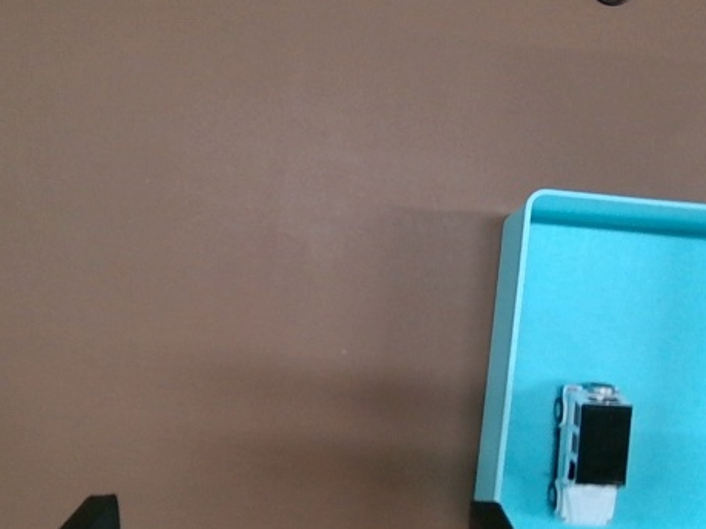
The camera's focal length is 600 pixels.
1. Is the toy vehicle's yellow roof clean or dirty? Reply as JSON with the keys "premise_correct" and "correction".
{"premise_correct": false, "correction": "The toy vehicle's roof is black, not yellow."}
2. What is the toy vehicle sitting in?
A light blue bin
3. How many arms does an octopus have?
Eight arms
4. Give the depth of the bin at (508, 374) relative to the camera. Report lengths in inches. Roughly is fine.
18 in
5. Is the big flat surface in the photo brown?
Yes, it's brown.
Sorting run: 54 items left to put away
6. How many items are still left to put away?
There are 54 items left to put away.
